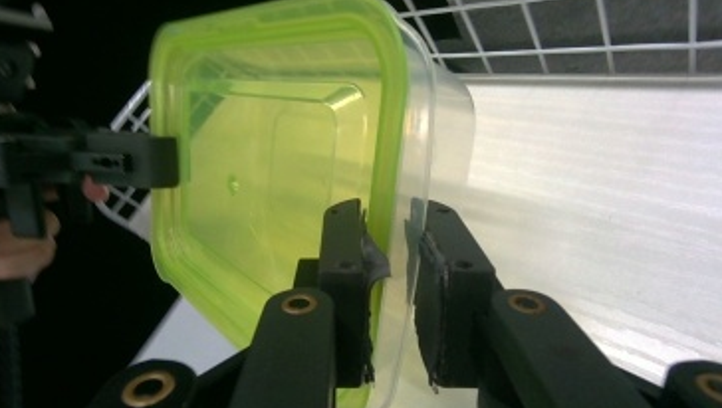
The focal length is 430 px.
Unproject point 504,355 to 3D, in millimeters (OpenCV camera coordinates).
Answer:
(21, 22, 63)

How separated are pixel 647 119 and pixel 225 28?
156 mm

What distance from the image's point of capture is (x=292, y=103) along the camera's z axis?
0.17 meters

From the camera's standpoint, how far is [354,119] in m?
0.15

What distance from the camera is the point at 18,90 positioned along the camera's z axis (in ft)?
0.73

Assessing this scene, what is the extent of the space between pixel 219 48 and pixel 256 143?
0.04 m

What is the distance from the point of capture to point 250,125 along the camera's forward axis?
0.18 meters

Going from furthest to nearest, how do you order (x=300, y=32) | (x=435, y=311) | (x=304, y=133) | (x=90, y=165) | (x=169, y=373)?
(x=90, y=165)
(x=304, y=133)
(x=300, y=32)
(x=435, y=311)
(x=169, y=373)

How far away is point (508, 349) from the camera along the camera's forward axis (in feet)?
0.20

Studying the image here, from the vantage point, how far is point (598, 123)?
16.3cm

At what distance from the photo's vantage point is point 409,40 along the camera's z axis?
0.09 metres

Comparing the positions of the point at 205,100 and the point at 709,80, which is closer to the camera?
the point at 709,80

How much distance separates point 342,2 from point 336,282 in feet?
0.21

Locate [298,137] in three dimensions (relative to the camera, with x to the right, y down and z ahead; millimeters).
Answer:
(-25, -26, 171)

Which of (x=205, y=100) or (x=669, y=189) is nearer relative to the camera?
(x=669, y=189)

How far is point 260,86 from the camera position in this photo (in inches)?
6.89

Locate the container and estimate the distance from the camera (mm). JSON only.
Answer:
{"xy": [258, 153], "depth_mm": 183}

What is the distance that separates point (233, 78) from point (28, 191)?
0.11m
